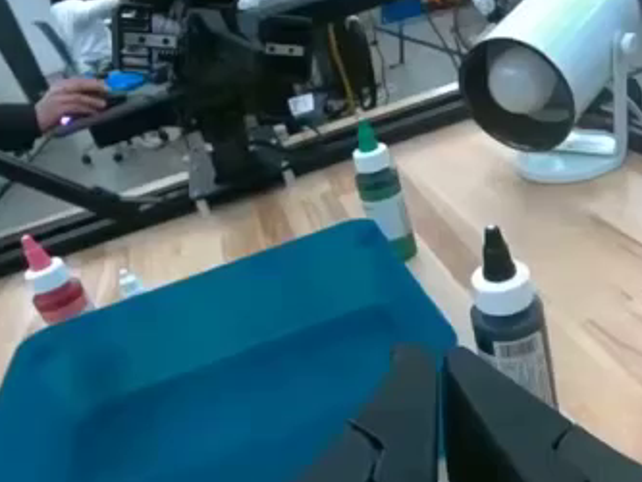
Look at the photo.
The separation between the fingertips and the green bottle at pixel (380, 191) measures 38.3 cm.
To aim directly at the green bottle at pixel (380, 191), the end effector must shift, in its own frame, down.
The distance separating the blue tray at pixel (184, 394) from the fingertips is 36.6 cm.
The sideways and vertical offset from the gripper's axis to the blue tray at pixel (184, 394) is 14.5 cm left and 18.6 cm down.
